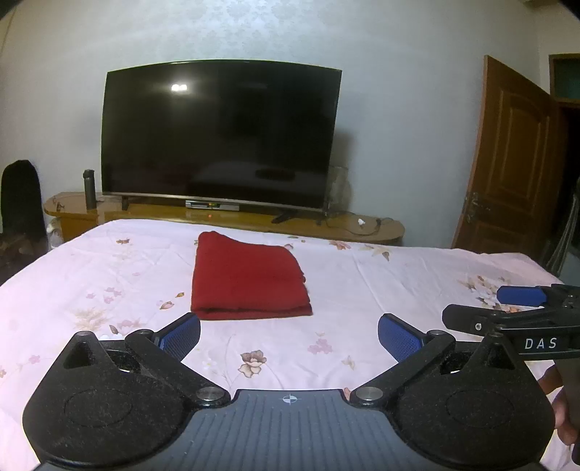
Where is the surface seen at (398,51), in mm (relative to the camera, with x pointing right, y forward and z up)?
(607, 1139, 1116)

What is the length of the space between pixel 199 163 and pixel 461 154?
1.531 meters

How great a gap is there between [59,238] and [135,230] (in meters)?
0.913

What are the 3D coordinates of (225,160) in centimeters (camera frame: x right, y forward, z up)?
(-28.9, 114.6, 39.7)

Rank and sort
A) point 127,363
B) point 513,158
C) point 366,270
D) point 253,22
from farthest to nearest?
point 513,158
point 253,22
point 366,270
point 127,363

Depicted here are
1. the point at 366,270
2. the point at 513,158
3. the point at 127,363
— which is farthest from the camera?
the point at 513,158

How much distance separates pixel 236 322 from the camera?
0.478 m

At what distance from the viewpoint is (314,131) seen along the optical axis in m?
1.108

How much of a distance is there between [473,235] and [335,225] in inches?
40.46

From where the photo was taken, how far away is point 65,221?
3.602ft

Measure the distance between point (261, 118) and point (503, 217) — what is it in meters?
1.689

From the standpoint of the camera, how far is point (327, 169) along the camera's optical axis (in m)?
1.186

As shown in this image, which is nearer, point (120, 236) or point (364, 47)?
point (120, 236)

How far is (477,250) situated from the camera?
5.135ft

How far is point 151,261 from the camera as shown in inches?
25.12

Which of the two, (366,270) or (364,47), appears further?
(364,47)

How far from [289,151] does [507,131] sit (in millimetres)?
1459

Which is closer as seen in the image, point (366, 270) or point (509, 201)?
point (366, 270)

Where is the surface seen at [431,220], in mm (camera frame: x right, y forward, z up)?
(917, 1599, 189)

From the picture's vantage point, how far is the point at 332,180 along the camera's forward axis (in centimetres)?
133.0

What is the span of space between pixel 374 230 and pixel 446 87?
1.019 metres

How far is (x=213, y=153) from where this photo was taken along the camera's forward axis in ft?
3.701

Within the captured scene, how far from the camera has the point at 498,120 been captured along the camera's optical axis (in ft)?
3.908
